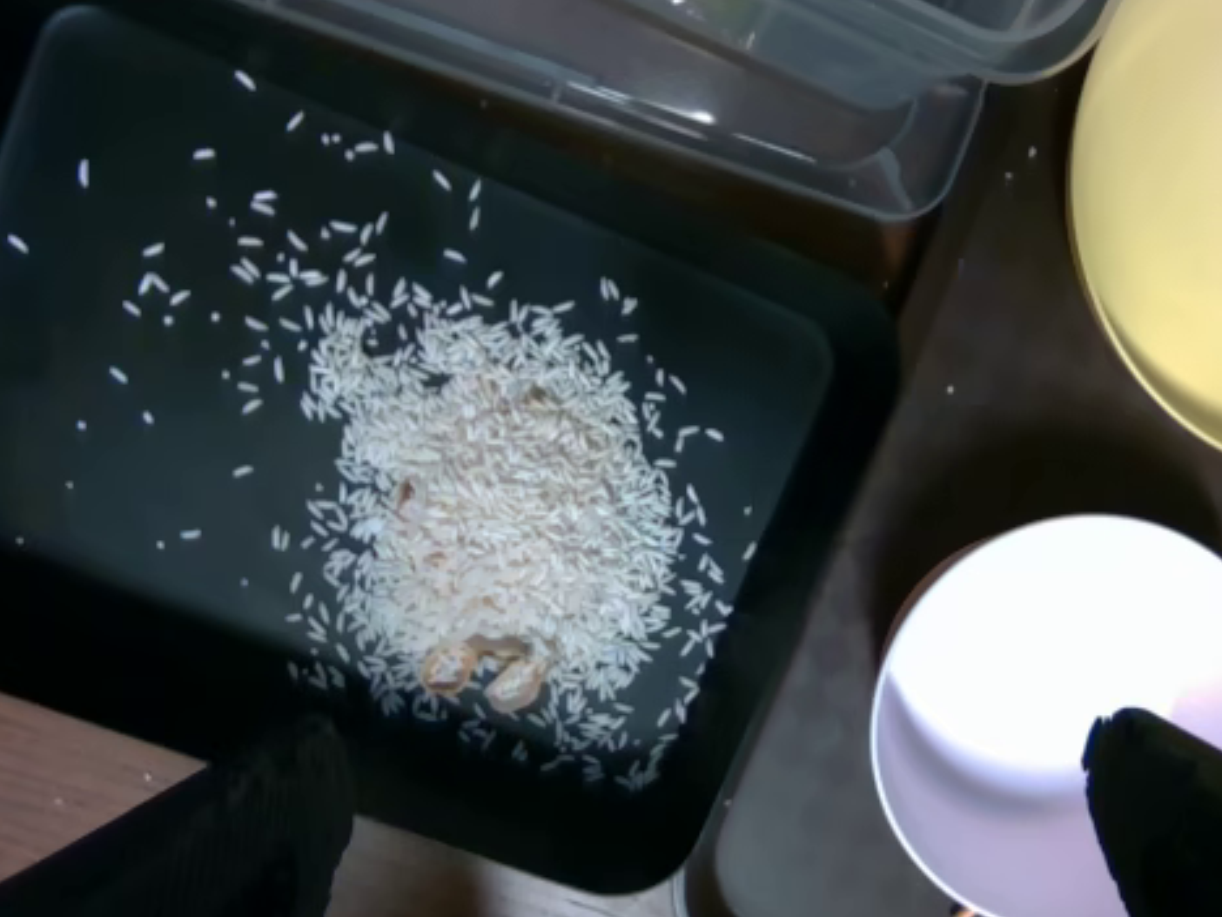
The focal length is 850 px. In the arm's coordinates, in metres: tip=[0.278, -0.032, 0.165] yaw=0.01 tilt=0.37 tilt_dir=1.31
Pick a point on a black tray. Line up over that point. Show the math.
Black tray: pixel (30, 432)
Spot straight below the gripper: (652, 513)
Error right in the picture ≈ -0.186 m
Error up in the picture ≈ 0.025 m
Picture right, in the arm's axes = (cos(yaw), sin(yaw)) = (cos(0.01), sin(0.01)) = (1.000, 0.010)
Picture up, in the arm's axes = (-sin(yaw), cos(yaw)) = (-0.010, 1.000)
Move = error right · picture right + error up · picture up = -0.186 · (1.000, 0.010) + 0.025 · (-0.010, 1.000) = (-0.186, 0.023) m
Goal = tip + move = (0.278, -0.032) + (-0.186, 0.023) = (0.092, -0.009) m
Length of the move = √((-0.186)² + 0.023²) = 0.187 m
Lined up before the move (within 0.02 m)? 0.187 ≥ 0.02, so no
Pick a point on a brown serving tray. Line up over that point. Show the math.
Brown serving tray: pixel (970, 380)
Spot straight below the gripper: (652, 513)
Error right in the picture ≈ 0.101 m
Error up in the picture ≈ 0.043 m
Picture right, in the arm's axes = (cos(yaw), sin(yaw)) = (cos(0.01), sin(0.01)) = (1.000, 0.010)
Picture up, in the arm's axes = (-sin(yaw), cos(yaw)) = (-0.010, 1.000)
Move = error right · picture right + error up · picture up = 0.101 · (1.000, 0.010) + 0.043 · (-0.010, 1.000) = (0.101, 0.044) m
Goal = tip + move = (0.278, -0.032) + (0.101, 0.044) = (0.379, 0.012) m
Length of the move = √(0.101² + 0.044²) = 0.110 m
Lined up before the move (within 0.02 m)? 0.110 ≥ 0.02, so no
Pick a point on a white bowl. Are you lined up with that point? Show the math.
White bowl: pixel (1048, 667)
Spot straight below the gripper: (652, 513)
Error right in the picture ≈ 0.130 m
Error up in the picture ≈ -0.051 m
Picture right, in the arm's axes = (cos(yaw), sin(yaw)) = (cos(0.01), sin(0.01)) = (1.000, 0.010)
Picture up, in the arm's axes = (-sin(yaw), cos(yaw)) = (-0.010, 1.000)
Move = error right · picture right + error up · picture up = 0.130 · (1.000, 0.010) + (-0.051) · (-0.010, 1.000) = (0.131, -0.050) m
Goal = tip + move = (0.278, -0.032) + (0.131, -0.050) = (0.409, -0.082) m
Length of the move = √(0.131² + (-0.050)²) = 0.140 m
Lined up (within 0.02 m)? 0.140 ≥ 0.02, so no
